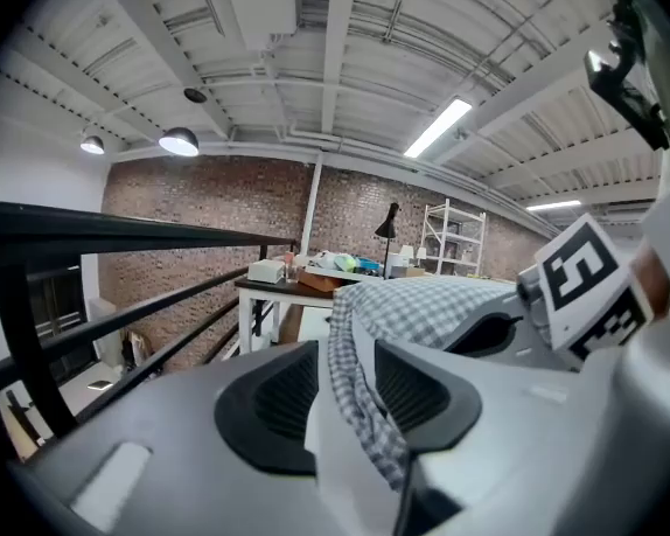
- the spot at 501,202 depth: 2.9 m
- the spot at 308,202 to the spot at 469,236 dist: 3.4 m
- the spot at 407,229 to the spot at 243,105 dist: 3.5 m
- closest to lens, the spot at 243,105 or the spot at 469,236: the spot at 243,105
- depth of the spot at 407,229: 3.1 m
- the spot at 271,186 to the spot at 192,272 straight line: 2.2 m
